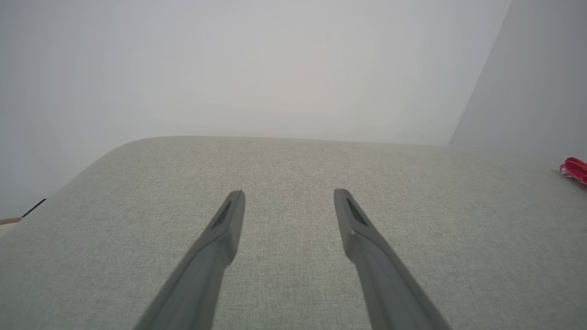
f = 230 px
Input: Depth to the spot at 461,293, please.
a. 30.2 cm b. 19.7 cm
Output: b. 19.7 cm
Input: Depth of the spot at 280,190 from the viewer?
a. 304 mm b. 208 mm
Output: a. 304 mm
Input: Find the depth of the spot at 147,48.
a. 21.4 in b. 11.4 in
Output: a. 21.4 in
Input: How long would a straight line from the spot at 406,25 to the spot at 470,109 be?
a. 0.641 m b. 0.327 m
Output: b. 0.327 m
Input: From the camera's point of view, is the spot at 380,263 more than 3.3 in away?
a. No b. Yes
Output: a. No
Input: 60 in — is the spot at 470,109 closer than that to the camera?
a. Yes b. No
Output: a. Yes
